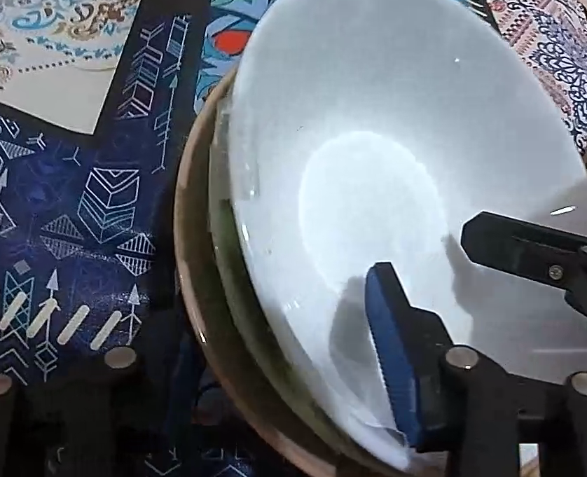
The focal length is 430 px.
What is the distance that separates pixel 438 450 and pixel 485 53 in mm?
131

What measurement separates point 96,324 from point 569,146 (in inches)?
6.95

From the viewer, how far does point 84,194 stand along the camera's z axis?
0.411 ft

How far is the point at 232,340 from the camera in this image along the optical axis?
0.09 meters

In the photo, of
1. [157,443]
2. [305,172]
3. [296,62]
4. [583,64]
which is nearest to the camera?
[157,443]

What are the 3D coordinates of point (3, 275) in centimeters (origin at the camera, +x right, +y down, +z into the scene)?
(-8.8, 1.5, 11.0)

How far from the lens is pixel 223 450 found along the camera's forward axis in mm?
118

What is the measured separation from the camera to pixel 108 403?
0.222 ft

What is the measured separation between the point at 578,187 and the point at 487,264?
0.05m

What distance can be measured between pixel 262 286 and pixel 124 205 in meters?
0.07

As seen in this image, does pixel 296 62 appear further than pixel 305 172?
No

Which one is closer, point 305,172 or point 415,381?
point 415,381

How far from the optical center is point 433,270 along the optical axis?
5.75 inches

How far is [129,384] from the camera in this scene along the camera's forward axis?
7.6 centimetres

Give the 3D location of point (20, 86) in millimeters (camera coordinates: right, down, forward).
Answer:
(-107, -54, 135)

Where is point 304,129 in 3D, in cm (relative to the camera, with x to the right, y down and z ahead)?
(0.3, -3.3, 12.7)

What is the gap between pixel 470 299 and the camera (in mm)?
149

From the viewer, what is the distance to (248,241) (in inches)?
3.17

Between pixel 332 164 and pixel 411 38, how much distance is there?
2.01 inches

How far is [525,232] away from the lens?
0.423 feet

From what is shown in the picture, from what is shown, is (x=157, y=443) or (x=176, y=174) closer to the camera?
(x=157, y=443)

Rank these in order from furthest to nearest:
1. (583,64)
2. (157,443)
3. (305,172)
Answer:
1. (583,64)
2. (305,172)
3. (157,443)

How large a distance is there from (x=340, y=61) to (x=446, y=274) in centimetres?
8.3
